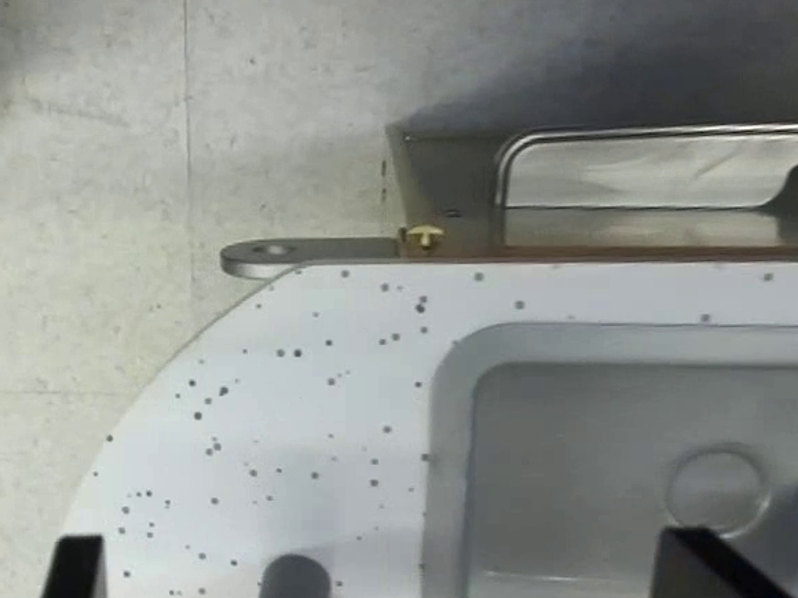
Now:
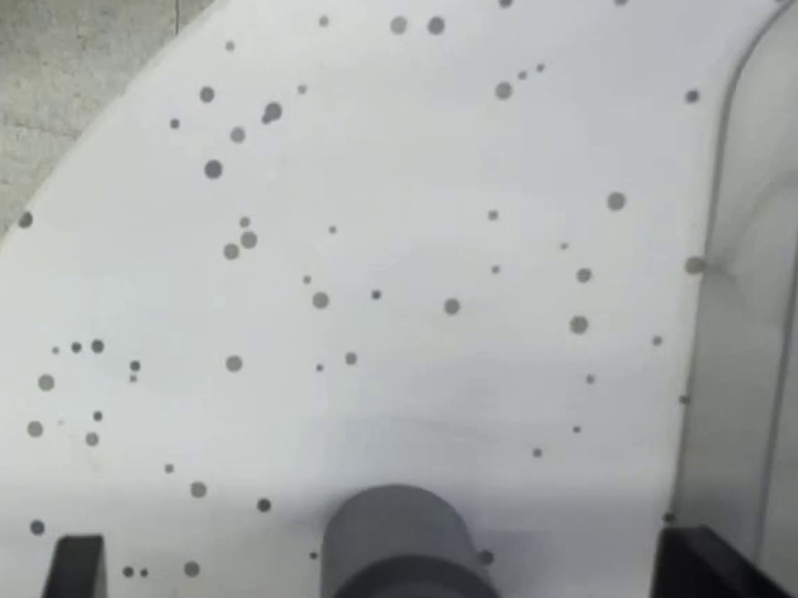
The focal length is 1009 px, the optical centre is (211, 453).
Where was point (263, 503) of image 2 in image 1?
[233, 561]
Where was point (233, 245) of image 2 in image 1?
[210, 447]
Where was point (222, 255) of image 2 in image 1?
[205, 452]
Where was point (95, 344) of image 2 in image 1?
[147, 491]
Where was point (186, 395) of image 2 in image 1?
[193, 513]
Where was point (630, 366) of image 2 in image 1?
[399, 500]
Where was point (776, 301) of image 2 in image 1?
[458, 479]
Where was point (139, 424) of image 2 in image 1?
[171, 526]
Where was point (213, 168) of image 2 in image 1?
[198, 414]
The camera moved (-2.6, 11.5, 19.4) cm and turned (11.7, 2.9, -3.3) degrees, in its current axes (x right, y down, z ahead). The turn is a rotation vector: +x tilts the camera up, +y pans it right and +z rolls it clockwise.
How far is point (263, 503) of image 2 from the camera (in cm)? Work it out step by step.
Match in image 1: (233, 561)
Lens distortion: small
Without the rotation = (233, 561) rotated by (-11.7, -2.9, 3.3) degrees = (169, 777)
Parallax in y = 777 - 503 = 274 px
Pixels from centre = 777 - 453 = 324 px
Depth = (focal length · move down - pixels from centre · move ahead) / parallax = (1009 · 11.5 - 324 · 19.4) / 274 = (11603.5 - 6285.6) / 274 = 5317.9 / 274 = 19.4 cm
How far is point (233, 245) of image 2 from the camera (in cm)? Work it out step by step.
Match in image 1: (210, 447)
Lens distortion: small
Without the rotation = (210, 447) rotated by (-11.7, -2.9, 3.3) degrees = (153, 654)
Parallax in y = 654 - 245 = 409 px
Pixels from centre = 654 - 453 = 201 px
Depth = (focal length · move down - pixels from centre · move ahead) / parallax = (1009 · 11.5 - 201 · 19.4) / 409 = (11603.5 - 3899.4) / 409 = 7704.1 / 409 = 18.8 cm
